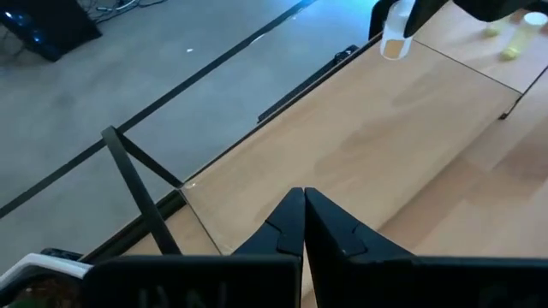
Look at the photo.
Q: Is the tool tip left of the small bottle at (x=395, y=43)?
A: Yep
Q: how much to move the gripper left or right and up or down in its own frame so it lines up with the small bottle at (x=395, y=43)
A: Right: 0.125 m, up: 0.070 m
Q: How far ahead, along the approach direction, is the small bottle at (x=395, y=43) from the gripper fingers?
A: 0.245 m
